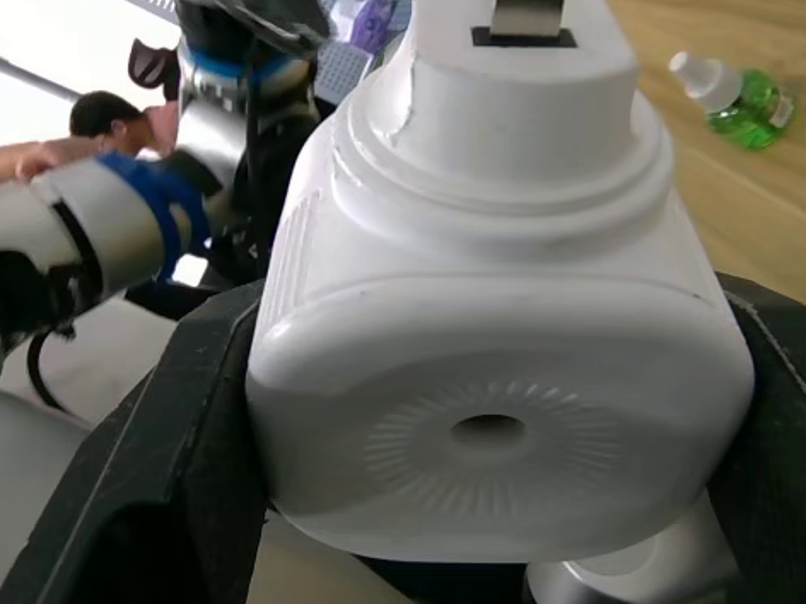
Q: Suppose a sheet of paper hides the photo's right half. Would most of the white cap at (x=712, y=82) be hidden?
A: Yes.
Q: Say someone nudges the bottle at (x=750, y=111) straight toward the middle of the picture. Would it slide left or right?
A: Left.
